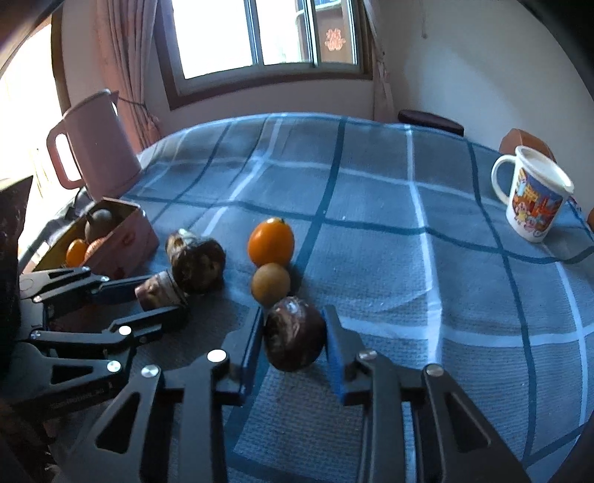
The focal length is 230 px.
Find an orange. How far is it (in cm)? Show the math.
Position in the image: (271, 243)
Edges: (248, 242), (294, 241)
Size in the image = sqrt((294 - 248)^2 + (242 - 241)^2) = 46 px
Physical size ≈ 3.3 cm
Distance from the camera = focal length * physical size / size in the image = 230 * 3.3 / 46 = 16.5 cm
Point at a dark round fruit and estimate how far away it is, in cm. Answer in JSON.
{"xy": [293, 329], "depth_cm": 9.7}
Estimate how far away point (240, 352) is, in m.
0.08
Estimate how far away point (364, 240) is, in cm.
19.0
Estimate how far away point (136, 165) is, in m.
0.38
